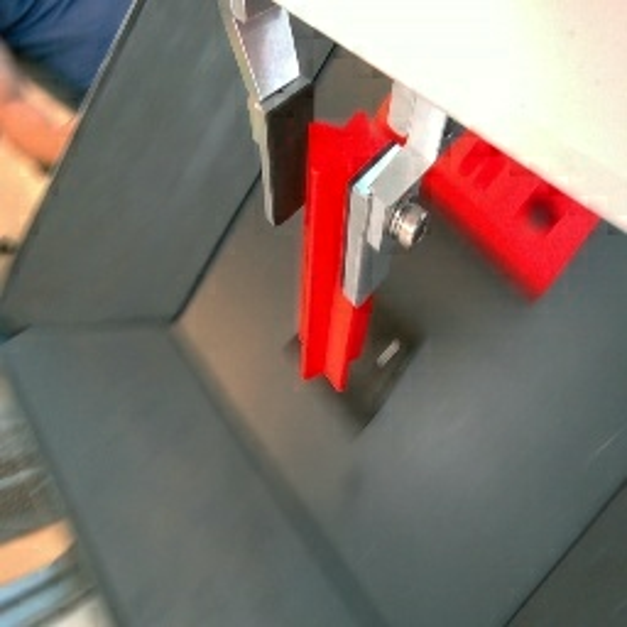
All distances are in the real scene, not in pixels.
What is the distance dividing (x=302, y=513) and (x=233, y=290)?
247mm

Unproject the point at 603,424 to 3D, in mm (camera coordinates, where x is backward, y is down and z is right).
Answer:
(-378, 84, 297)

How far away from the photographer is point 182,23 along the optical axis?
475 mm

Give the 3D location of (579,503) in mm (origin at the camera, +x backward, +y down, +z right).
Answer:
(-379, 143, 274)

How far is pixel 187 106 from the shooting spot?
0.502 metres

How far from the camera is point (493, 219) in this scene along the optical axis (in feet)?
1.262

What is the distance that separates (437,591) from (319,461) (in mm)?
169

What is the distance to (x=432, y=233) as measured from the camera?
0.455m

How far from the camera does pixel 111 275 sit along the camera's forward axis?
21.42 inches

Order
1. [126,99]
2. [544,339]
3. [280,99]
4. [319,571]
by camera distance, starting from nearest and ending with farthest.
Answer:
[280,99], [544,339], [319,571], [126,99]

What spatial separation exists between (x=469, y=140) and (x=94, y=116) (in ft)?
1.491

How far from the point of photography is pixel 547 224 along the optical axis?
15.94 inches

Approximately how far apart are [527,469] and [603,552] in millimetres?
77

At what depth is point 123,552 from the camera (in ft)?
1.395

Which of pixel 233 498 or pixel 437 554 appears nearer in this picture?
pixel 437 554

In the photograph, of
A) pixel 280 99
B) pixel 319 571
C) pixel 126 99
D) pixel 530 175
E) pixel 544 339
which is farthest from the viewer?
pixel 126 99

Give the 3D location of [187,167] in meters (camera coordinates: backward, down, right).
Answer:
(-0.523, -0.150, -0.163)

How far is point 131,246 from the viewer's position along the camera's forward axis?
1.766 ft

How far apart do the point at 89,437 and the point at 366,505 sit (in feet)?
1.153

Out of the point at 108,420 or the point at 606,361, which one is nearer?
the point at 606,361

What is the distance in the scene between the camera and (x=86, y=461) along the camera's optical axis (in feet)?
1.526

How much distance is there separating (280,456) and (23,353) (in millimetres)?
368

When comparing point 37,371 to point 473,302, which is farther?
point 37,371
